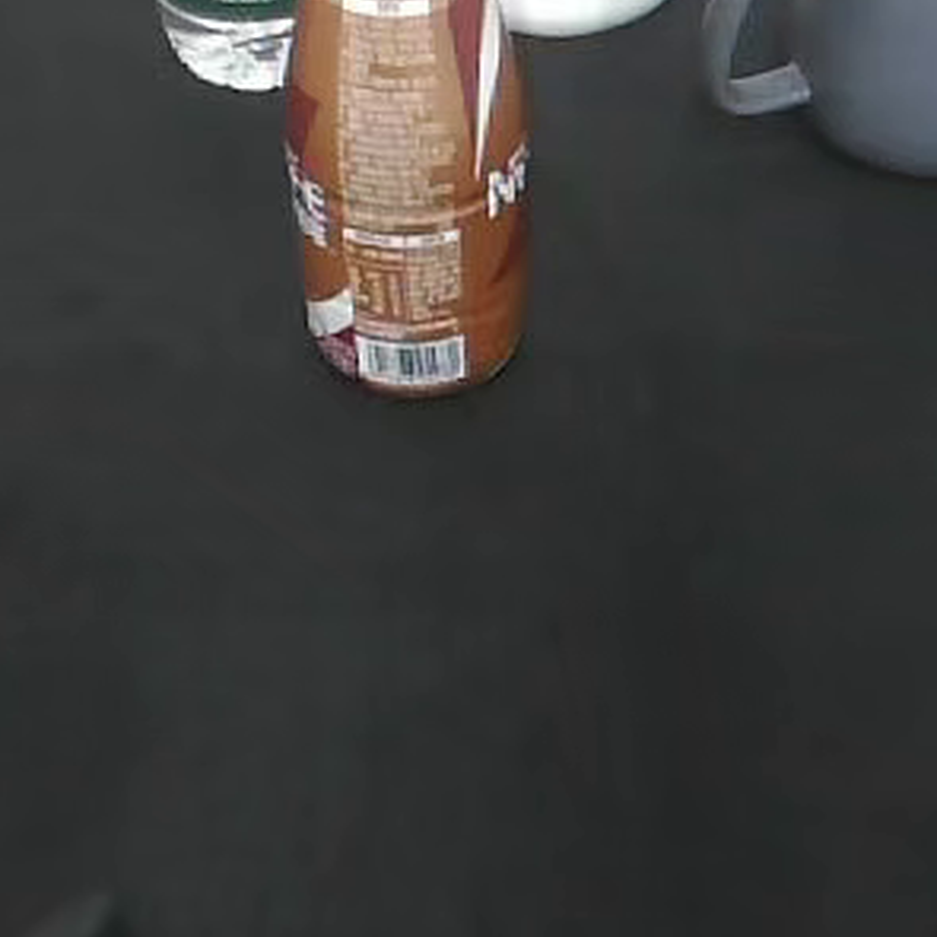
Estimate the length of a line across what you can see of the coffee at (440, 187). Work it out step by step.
True size ≈ 4.9 cm
Opposite edges: (290, 187), (525, 187)
Size in the image = 525 - 290 = 235 px
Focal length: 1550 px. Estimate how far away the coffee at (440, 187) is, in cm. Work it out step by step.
Depth = focal length × true size / size in the image = 1550 × 4.9 / 235 = 32.3 cm
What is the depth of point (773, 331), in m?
0.365
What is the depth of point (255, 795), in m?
0.284
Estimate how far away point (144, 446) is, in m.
0.341
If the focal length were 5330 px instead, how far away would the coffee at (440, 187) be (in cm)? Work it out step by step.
Depth = focal length × true size / size in the image = 5330 × 4.9 / 235 = 111.1 cm
